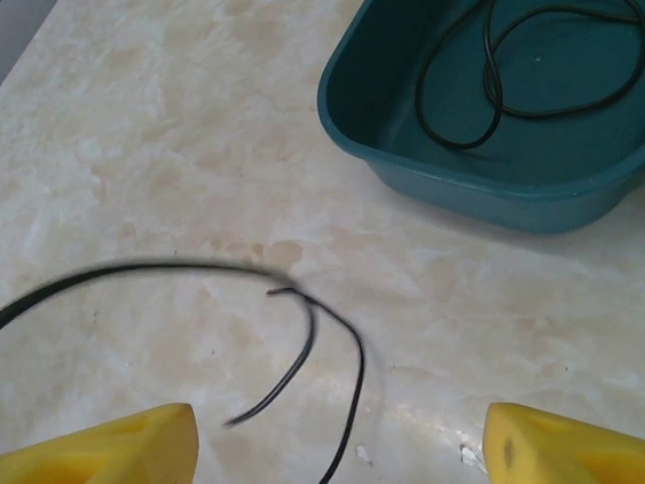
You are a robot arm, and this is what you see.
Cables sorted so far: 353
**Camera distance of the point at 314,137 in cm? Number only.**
31.9

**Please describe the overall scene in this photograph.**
A teal plastic container holding a looped dark cable rests on a beige, marbled surface. More dark cable lies or hangs over the surface in the foreground, and part of it appears blurred. Two yellow gripper fingers are visible at the lower edge of the image.

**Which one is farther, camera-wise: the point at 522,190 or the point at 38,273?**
point at 38,273

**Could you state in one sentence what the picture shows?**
The picture shows dark cables on and above a marbled surface, with a container holding a looped cable and two gripper fingers at the bottom edge.

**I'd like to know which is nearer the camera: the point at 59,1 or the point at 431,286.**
point at 431,286

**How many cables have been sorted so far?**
353 cables.

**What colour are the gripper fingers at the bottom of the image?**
The gripper fingers are yellow.

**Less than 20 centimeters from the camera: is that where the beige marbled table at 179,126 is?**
no

